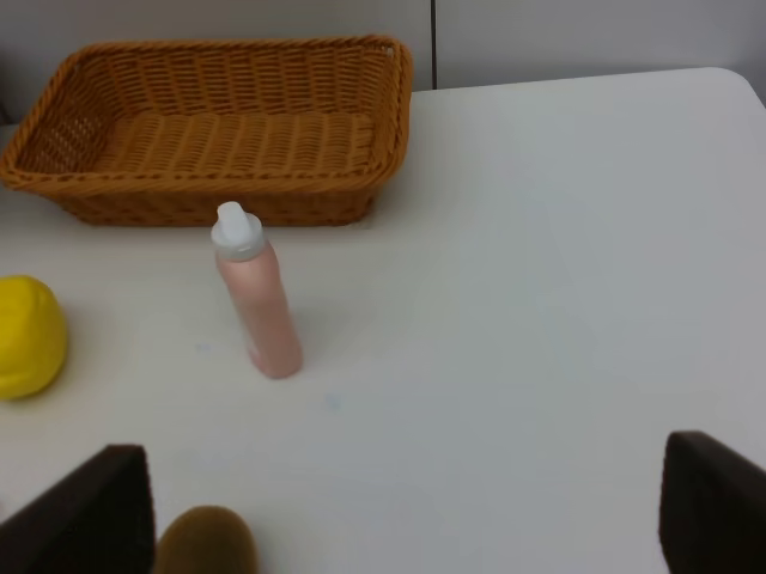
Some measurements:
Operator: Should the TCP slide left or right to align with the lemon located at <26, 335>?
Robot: Left, no doubt.
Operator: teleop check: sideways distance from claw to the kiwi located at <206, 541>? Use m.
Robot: Estimate: 0.088 m left.
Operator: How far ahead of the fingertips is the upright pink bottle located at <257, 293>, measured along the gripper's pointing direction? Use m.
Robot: That'd be 0.273 m.
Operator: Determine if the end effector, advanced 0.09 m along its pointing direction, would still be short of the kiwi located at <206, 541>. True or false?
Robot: true
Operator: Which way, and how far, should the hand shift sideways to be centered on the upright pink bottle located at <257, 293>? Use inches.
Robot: It's 2.9 in left.
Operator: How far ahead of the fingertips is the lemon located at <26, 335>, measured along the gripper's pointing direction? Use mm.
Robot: 295 mm forward.
